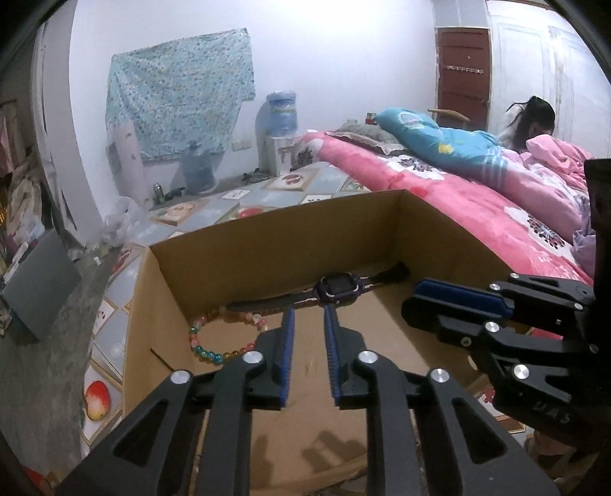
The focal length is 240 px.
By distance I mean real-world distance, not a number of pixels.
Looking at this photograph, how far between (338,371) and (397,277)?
9.66 inches

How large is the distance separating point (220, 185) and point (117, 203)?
953 mm

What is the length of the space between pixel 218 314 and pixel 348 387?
0.23 meters

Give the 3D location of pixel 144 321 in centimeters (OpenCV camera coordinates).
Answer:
(-12.0, 4.8, 14.1)

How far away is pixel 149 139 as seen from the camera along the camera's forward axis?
57.89 inches

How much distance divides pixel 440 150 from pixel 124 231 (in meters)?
1.80

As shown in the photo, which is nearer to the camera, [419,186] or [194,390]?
[194,390]

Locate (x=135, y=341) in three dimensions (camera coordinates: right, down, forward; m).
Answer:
(-0.112, 0.055, 0.117)

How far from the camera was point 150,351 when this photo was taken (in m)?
0.13

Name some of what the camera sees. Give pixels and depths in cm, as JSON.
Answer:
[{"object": "box", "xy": [267, 244], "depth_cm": 24.6}]

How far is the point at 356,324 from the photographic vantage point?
249mm

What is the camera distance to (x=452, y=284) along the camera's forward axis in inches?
4.32

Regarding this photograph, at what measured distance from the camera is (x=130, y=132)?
4.121ft

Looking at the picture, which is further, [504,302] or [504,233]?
[504,233]

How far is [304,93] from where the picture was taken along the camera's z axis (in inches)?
68.52

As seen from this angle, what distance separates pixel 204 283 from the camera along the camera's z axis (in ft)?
0.79

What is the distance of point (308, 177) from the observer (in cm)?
57.2

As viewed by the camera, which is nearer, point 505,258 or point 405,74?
point 505,258
